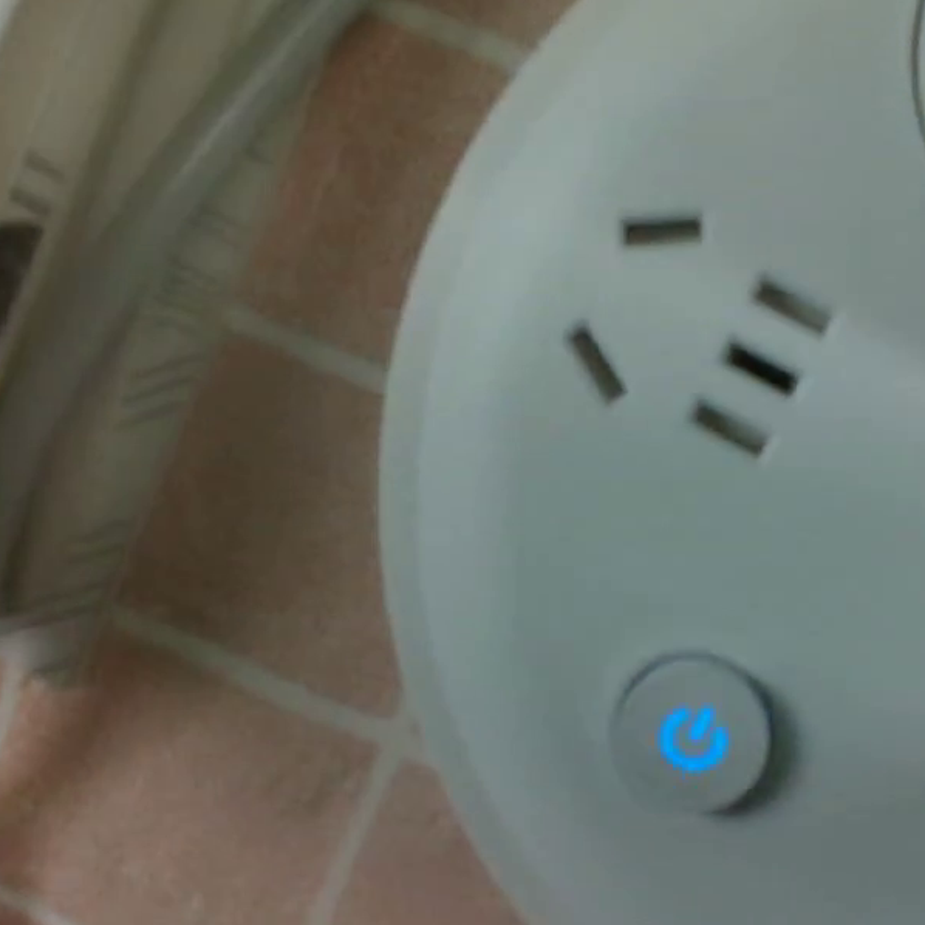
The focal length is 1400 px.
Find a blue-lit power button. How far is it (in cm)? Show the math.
Pixel: (689, 732)
Endpoints: (611, 733), (771, 733)
Size in the image = 771 − 611 = 160 px
True size ≈ 1.6 cm
Depth = focal length × true size ÷ size in the image = 1400 × 1.6 ÷ 160 = 14.0 cm
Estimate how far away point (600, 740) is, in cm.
14.4
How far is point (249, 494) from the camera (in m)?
0.175
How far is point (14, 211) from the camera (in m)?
0.149
